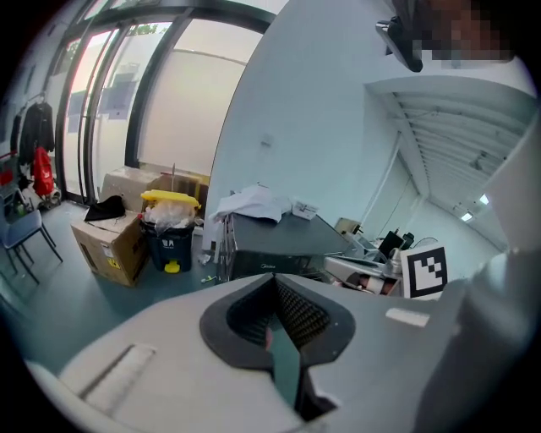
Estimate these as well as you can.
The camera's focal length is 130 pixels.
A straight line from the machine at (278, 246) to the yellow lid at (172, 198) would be 69.6cm long.
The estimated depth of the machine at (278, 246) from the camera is 38.2cm.
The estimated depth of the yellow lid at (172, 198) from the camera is 64.2cm.
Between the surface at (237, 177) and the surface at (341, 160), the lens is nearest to the surface at (237, 177).
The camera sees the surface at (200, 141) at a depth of 103.0cm.
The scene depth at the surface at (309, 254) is 39.6cm.
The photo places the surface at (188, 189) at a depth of 136.6cm.
